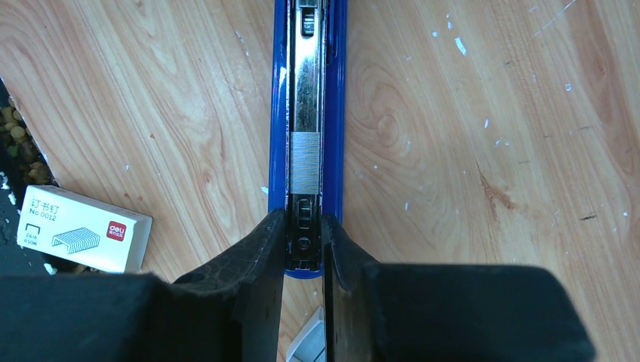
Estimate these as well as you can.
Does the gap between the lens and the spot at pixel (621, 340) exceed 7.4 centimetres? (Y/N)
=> Y
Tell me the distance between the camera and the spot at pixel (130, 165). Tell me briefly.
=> It's about 16.2 centimetres away.
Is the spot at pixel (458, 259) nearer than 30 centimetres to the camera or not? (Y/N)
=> Y
